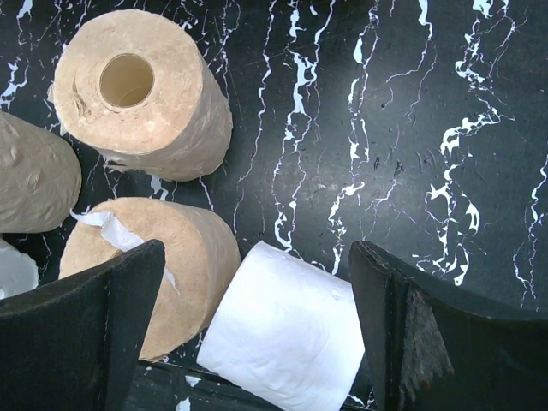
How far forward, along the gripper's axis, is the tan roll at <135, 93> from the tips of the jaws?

16.1 centimeters ahead.

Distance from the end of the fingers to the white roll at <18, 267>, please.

That's about 28.5 centimeters.

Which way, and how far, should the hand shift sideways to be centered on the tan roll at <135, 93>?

About 10.1 centimeters to the left, I think.

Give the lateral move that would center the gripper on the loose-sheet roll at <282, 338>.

Best guess: 1.3 centimeters to the right.

